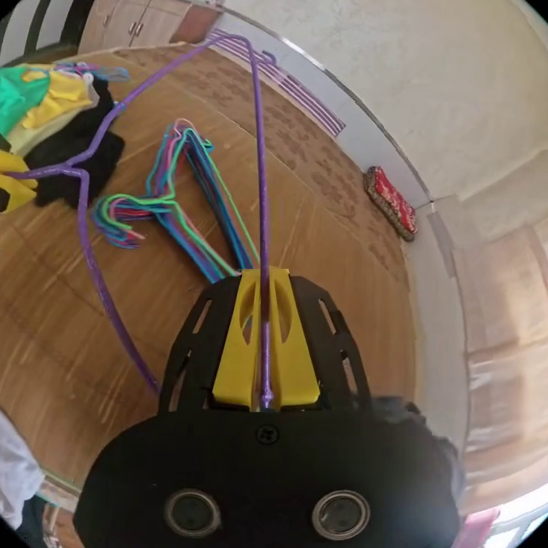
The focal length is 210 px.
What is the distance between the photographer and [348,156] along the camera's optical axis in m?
1.71

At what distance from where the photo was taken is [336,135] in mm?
1629

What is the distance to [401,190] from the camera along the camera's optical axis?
5.980 ft

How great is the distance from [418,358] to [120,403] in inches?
56.59

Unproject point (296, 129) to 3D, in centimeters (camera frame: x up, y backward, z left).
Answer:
(95.4, -118.9, -15.7)

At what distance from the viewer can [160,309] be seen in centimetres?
34.8

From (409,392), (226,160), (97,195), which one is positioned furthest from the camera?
(409,392)

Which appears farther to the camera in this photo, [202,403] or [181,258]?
[181,258]

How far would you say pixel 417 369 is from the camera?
3.281 feet

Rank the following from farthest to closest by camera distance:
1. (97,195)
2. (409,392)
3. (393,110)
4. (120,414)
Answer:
(393,110) → (409,392) → (97,195) → (120,414)

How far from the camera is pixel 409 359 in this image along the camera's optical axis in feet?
3.16

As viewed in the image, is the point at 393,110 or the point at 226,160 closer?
the point at 226,160

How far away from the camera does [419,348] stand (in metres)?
1.10

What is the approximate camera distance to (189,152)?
48.2 cm

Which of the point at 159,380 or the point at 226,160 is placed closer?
the point at 159,380

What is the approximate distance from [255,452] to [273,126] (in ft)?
4.24

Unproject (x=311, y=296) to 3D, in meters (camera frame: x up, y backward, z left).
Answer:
(-0.010, -0.096, -0.018)

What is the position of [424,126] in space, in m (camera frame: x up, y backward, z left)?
(1.307, -1.299, -1.362)

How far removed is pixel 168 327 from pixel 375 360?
0.76 metres

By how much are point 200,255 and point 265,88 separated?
5.574 feet

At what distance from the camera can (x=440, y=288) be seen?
1.27 m

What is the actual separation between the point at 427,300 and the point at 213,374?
1716 mm

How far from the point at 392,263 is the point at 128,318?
1420mm
